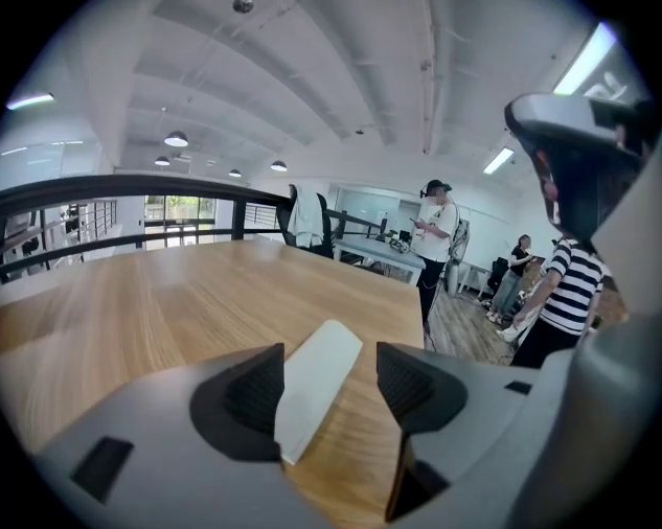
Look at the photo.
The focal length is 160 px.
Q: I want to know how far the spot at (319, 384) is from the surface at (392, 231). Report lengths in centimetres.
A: 292
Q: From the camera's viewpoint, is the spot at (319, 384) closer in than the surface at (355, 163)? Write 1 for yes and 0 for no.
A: 1
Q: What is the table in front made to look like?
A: The tabletop has a light brown wood-grain look.
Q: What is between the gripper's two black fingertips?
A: A flat, white, elongated object is between the fingertips.
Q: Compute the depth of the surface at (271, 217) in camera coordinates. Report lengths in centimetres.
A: 567
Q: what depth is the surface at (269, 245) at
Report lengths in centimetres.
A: 72
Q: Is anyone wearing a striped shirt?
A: Yes, a person on the right is wearing a striped shirt.
